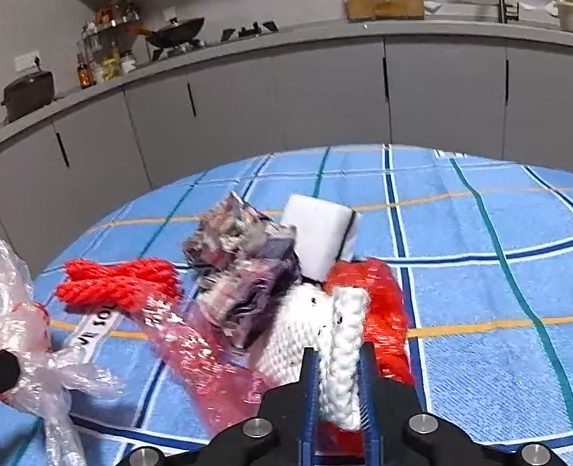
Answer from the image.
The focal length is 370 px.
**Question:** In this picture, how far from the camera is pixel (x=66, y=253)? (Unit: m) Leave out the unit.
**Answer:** 0.37

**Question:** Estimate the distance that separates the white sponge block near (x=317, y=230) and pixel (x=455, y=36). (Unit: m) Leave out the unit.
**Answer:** 1.16

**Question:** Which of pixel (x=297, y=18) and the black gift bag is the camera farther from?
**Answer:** black gift bag not found

